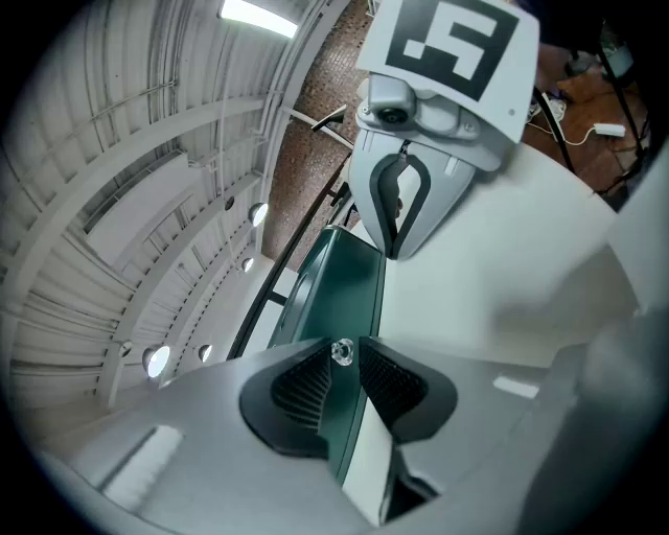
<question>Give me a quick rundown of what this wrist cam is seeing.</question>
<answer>A gray gripper with black ribbed fingertips is in the foreground, closed around or right at a small clear faceted knob on a dark green object. A second gray gripper with a black-and-white fiducial marker is above it, over a white table. The background shows a white ceiling with beams and lights, plus a brick-like wall.</answer>
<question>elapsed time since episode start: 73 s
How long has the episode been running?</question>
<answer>73 s</answer>
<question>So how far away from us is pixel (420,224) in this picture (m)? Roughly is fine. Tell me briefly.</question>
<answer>The camera is 0.12m from pixel (420,224).</answer>
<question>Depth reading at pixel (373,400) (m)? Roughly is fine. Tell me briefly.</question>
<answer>Somewhere near 0.09m.</answer>
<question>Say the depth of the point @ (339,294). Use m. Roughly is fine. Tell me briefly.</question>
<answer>About 0.14m.</answer>
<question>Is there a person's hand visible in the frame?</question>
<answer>No, only robot grippers.</answer>
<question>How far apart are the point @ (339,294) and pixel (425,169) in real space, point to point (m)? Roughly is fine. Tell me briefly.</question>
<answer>Around 0.12m, point to point.</answer>
